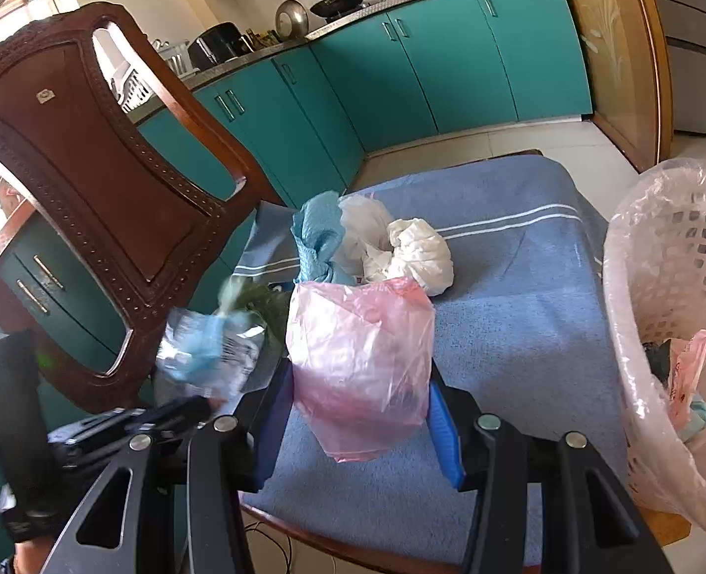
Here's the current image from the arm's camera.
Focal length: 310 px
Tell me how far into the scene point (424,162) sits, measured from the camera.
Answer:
approx. 1.320 m
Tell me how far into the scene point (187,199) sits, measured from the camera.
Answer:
approx. 0.339 m
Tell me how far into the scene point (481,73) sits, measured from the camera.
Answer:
approx. 1.047 m
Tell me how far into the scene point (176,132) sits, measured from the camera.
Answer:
approx. 0.619 m
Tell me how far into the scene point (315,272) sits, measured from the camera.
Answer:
approx. 0.198 m
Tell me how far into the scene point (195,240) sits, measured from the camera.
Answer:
approx. 0.342 m
